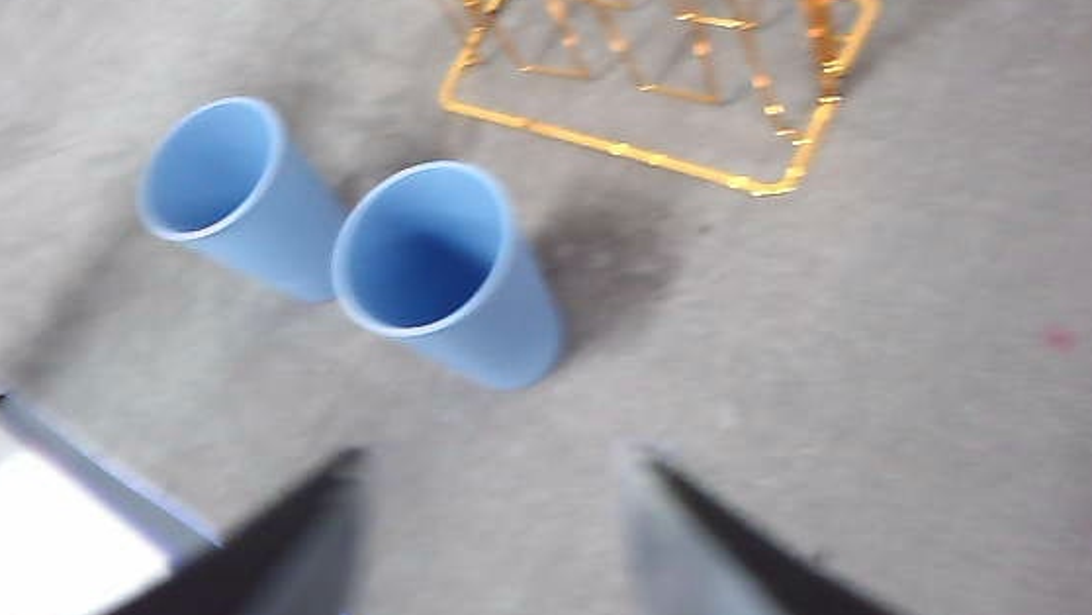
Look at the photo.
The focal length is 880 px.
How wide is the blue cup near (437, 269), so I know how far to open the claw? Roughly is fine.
The blue cup near (437, 269): about 77 millimetres.
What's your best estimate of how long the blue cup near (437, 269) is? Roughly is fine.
Maybe 110 millimetres.
